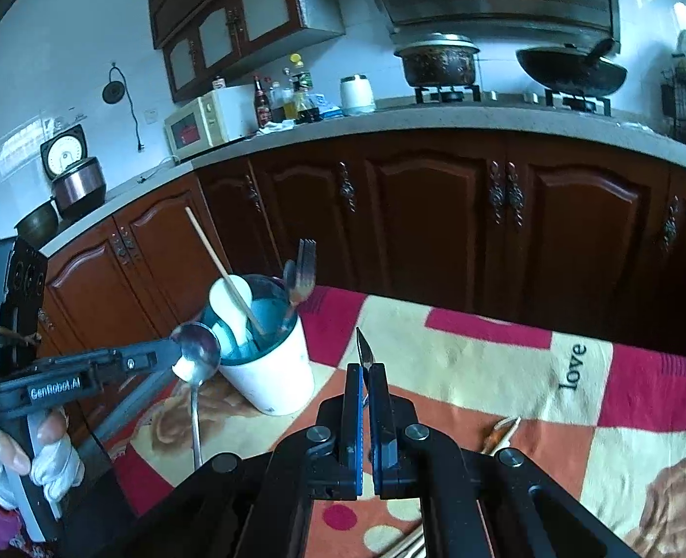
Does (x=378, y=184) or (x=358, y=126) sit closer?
(x=358, y=126)

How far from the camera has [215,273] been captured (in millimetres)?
1364

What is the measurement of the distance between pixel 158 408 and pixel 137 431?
5.7cm

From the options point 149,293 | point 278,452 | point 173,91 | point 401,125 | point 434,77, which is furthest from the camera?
point 173,91

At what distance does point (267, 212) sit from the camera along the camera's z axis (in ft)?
3.495

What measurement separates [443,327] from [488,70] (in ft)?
3.456

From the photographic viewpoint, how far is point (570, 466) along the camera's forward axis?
0.199 m

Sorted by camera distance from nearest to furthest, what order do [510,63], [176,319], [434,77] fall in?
[434,77] → [510,63] → [176,319]

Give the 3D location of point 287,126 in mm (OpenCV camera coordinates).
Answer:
(-206, -554, 988)

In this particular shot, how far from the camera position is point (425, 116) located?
576 millimetres

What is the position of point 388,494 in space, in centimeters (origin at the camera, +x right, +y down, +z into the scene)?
(1.1, 5.6, 6.3)

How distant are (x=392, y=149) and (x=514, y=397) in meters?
0.608

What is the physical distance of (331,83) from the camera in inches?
47.47

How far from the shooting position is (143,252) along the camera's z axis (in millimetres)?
1041

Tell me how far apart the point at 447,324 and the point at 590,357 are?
18.9 cm

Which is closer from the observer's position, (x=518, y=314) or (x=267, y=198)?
(x=518, y=314)

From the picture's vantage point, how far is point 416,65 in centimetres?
67.3

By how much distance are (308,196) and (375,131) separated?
0.332 metres

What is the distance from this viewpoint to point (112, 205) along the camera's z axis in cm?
88.2

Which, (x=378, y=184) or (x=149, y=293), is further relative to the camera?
(x=149, y=293)

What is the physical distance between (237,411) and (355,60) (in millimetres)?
1368

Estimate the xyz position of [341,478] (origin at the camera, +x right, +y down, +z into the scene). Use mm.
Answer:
(-1, 50, 64)

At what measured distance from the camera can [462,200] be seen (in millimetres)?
661
